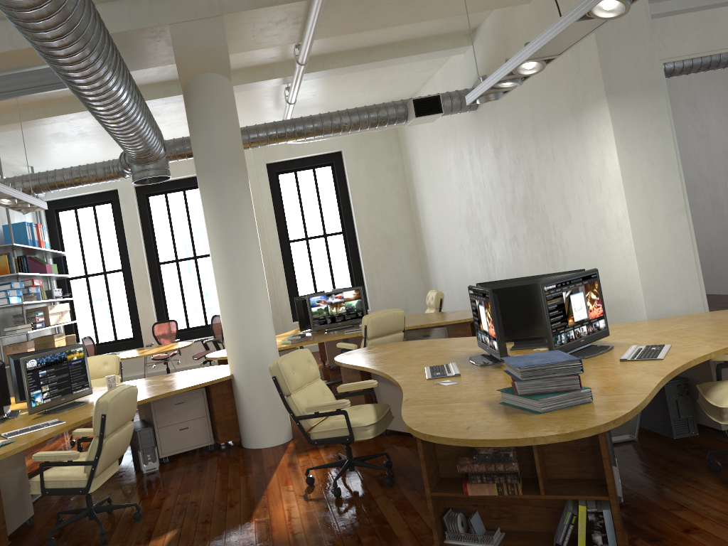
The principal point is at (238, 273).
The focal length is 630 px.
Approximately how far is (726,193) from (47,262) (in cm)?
1193

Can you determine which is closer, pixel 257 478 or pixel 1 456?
pixel 1 456

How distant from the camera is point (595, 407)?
3063mm

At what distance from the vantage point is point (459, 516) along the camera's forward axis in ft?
10.9

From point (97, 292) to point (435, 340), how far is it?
45.2 feet

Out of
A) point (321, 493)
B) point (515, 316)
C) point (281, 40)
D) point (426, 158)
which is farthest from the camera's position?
point (426, 158)

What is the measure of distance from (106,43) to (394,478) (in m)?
3.83

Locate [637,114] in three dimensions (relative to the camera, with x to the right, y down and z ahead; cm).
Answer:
(373, -148, 589)

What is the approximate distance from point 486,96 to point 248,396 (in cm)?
351

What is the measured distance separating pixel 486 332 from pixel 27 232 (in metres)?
8.17

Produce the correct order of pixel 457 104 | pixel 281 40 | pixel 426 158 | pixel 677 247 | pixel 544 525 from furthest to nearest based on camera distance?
1. pixel 426 158
2. pixel 457 104
3. pixel 281 40
4. pixel 677 247
5. pixel 544 525

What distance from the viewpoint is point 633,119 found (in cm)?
589

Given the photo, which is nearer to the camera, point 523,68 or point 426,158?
point 523,68

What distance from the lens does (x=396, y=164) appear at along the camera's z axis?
12818 mm

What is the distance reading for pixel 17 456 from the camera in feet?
16.2

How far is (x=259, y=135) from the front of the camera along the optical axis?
8712 millimetres

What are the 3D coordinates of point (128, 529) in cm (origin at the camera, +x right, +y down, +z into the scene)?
(-79, 186, 457)

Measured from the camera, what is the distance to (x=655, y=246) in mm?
5871

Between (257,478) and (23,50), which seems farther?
(23,50)

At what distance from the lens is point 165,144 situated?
343 inches

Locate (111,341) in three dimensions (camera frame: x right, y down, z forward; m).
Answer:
(-2.63, 1.43, 13.10)

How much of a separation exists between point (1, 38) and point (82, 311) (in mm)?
13115

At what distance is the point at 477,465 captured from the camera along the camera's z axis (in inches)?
123
